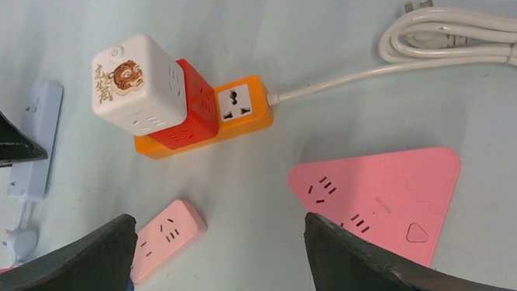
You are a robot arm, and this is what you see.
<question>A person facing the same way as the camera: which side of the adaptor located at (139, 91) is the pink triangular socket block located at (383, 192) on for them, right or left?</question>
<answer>Right</answer>
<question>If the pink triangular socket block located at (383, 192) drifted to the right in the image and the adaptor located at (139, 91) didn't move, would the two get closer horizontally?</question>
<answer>No</answer>
